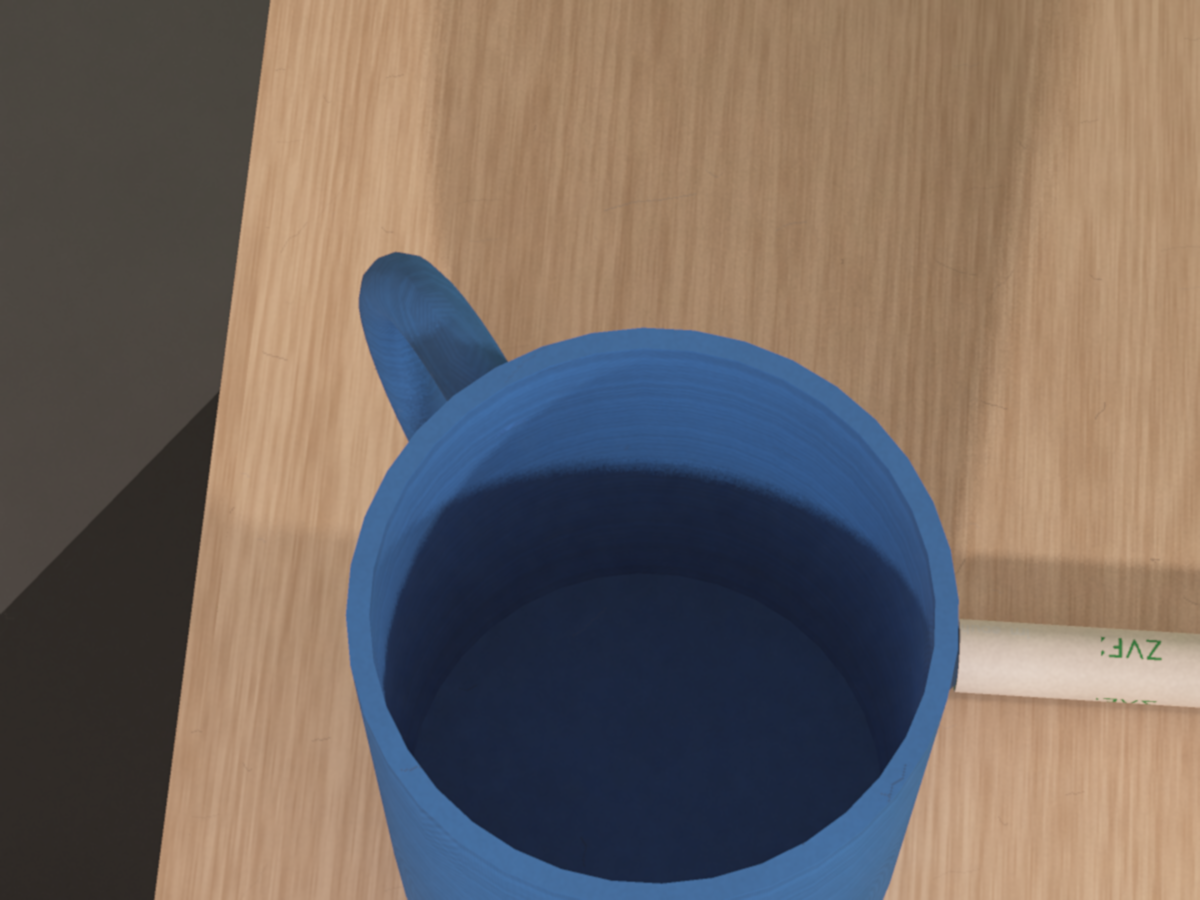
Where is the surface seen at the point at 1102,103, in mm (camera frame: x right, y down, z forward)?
(84, -58, 549)

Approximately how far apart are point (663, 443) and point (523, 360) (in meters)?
0.038

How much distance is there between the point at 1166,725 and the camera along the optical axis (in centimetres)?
50.8

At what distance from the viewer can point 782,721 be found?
50.5 centimetres

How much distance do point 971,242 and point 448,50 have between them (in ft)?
0.308

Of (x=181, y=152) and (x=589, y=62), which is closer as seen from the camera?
(x=589, y=62)

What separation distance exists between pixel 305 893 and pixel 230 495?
6.7cm

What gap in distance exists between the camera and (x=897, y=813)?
42.6 cm

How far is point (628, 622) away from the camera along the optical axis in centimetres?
51.1

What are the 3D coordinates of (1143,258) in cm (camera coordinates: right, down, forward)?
(8.9, -3.1, 53.9)

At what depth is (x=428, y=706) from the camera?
0.504 metres

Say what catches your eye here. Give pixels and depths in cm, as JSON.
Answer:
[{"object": "mug", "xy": [639, 616], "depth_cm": 51.1}]

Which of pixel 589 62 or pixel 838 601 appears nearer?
pixel 838 601

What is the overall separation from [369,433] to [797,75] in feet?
0.314

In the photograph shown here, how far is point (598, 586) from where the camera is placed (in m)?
0.513

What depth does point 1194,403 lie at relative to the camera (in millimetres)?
529

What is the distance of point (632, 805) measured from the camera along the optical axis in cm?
50.0

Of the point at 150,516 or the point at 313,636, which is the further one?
the point at 150,516
